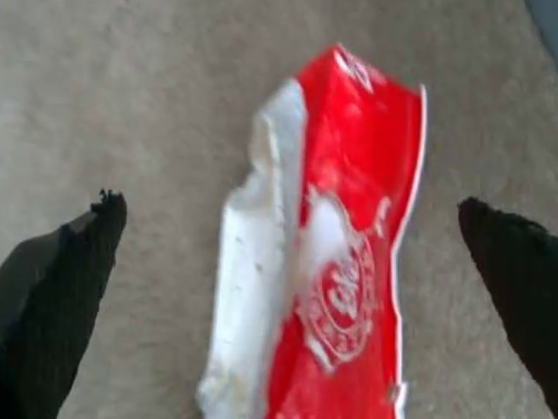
Input: Camera distance of the red snack packet at pixel (338, 270)?
1: 31 centimeters
2: 11 centimeters
3: 22 centimeters
4: 15 centimeters
Output: 4
Input: Camera distance of pixel (380, 159)?
1: 37 centimeters
2: 17 centimeters
Output: 2
Input: Camera distance of pixel (24, 31)?
1: 19 centimeters
2: 37 centimeters
Output: 1
Input: Camera distance of pixel (72, 285)?
1: 9 centimeters
2: 6 centimeters
Output: 1
Input: Camera distance of pixel (425, 209)?
1: 32 centimeters
2: 21 centimeters
3: 47 centimeters
4: 70 centimeters
Output: 2
Input: Camera distance of pixel (169, 25)?
1: 20 centimeters
2: 44 centimeters
Output: 1
